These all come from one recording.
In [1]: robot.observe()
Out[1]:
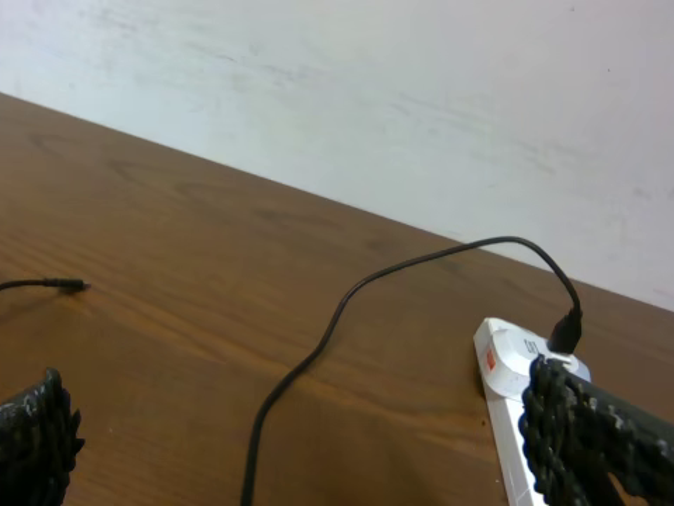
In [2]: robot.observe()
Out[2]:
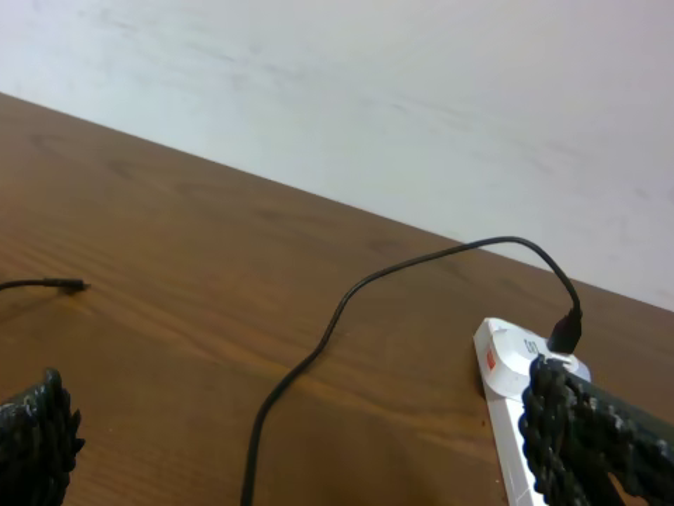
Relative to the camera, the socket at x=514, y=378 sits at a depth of 34.0 cm.
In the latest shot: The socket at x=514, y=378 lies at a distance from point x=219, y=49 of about 48.6 cm.
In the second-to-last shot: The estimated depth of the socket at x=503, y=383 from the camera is 34.6 cm.
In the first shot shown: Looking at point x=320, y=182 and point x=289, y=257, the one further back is point x=320, y=182.
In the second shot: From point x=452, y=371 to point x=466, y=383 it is 1.3 cm.
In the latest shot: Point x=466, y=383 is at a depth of 37.1 cm.
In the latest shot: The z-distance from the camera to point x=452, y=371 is 37.8 cm.
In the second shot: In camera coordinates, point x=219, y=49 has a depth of 55.2 cm.
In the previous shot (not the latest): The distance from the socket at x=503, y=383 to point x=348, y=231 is 25.4 cm.
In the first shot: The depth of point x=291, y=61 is 55.0 cm.
